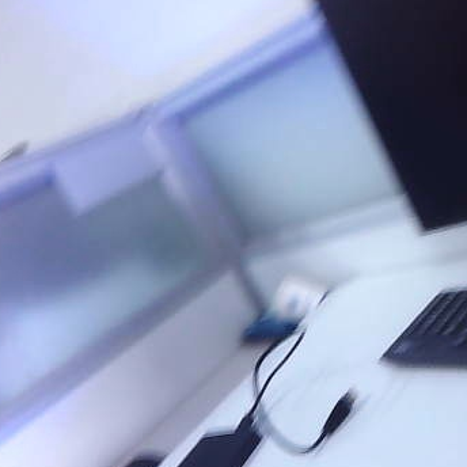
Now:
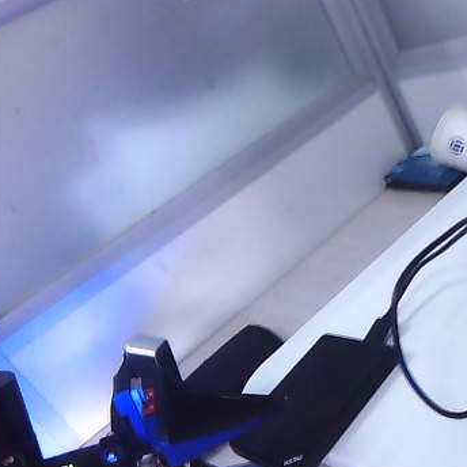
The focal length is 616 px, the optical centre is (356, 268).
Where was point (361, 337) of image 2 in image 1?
[233, 431]
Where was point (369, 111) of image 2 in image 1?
[225, 287]
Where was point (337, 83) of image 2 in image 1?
[197, 267]
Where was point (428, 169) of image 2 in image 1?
[273, 326]
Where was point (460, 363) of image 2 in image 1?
[302, 428]
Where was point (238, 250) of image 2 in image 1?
[121, 402]
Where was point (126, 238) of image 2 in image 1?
[26, 397]
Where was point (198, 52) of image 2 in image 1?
[88, 249]
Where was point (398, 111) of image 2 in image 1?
[247, 286]
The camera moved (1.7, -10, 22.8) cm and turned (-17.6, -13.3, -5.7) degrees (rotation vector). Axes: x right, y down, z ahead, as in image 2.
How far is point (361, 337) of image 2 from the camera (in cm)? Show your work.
Same point in image 1: (233, 431)
Lens distortion: small
With the camera's turn undone = (233, 431) rotated by (17.6, 13.3, 5.7) degrees = (374, 231)
Parallax in y = 231 - 337 = -106 px
Pixels from centre = 231 - 268 = -37 px
Depth = (focal length * move down - pixels from centre * move ahead) / parallax = (616 * (-10) - (-37) * 22.8) / (-106) = (-6160 - (-843.6)) / (-106) = -5316.4 / (-106) = 50.2 cm
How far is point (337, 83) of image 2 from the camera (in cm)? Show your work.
Same point in image 1: (197, 267)
Lens distortion: small
With the camera's turn undone = (197, 267) rotated by (17.6, 13.3, 5.7) degrees = (351, 65)
Parallax in y = 65 - 83 = -18 px
Pixels from centre = 65 - 268 = -203 px
Depth = (focal length * move down - pixels from centre * move ahead) / parallax = (616 * (-10) - (-203) * 22.8) / (-18) = (-6160 - (-4628.4)) / (-18) = -1531.6 / (-18) = 85.1 cm
